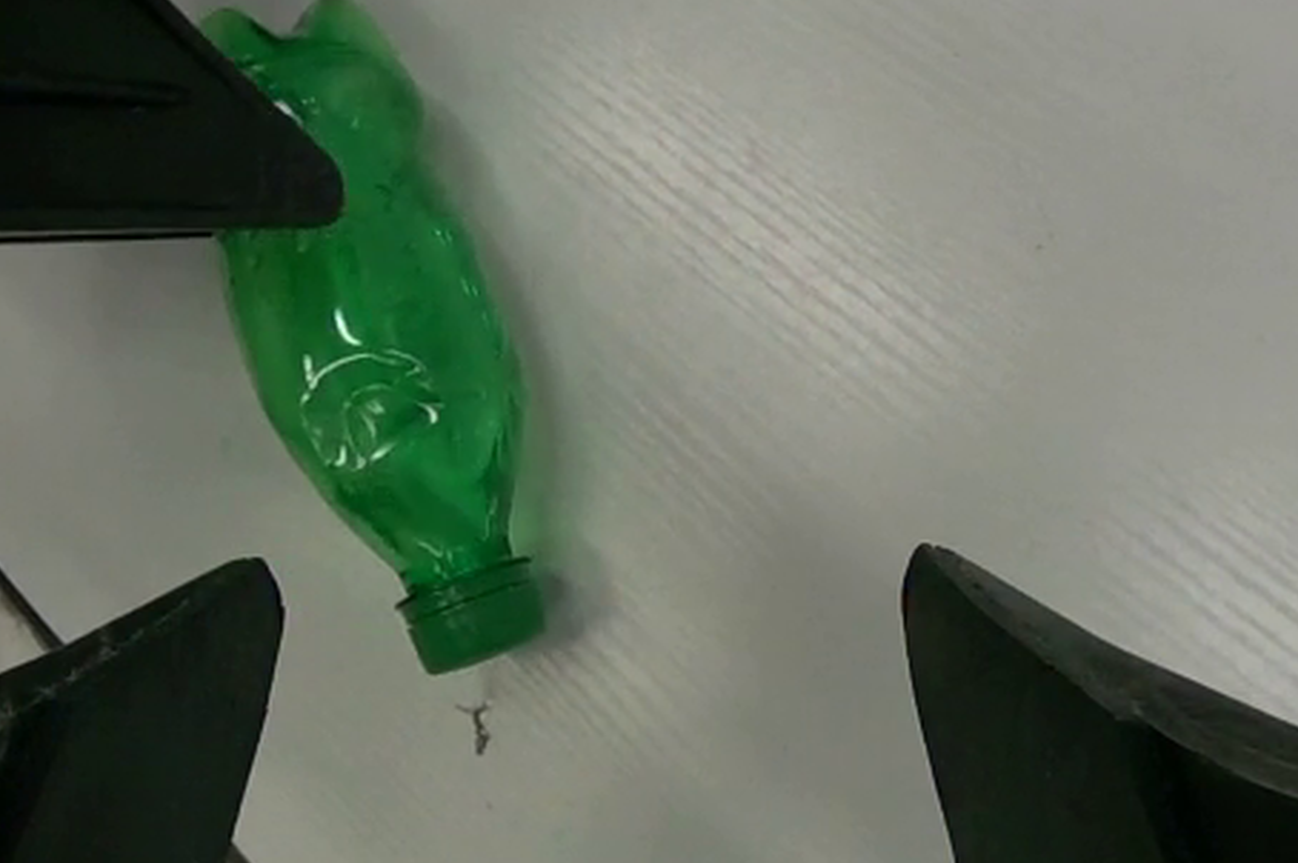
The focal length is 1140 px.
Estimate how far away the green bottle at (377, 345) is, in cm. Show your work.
Actual size ≈ 16.4 cm
Edges: (252, 19), (495, 654)
Apparent size = √((495 − 252)² + (654 − 19)²) = 680 px
Depth = focal length × actual size ÷ apparent size = 1140 × 16.4 ÷ 680 = 27.5 cm
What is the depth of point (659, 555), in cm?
27.2
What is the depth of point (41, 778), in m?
0.089
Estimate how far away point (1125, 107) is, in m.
0.253
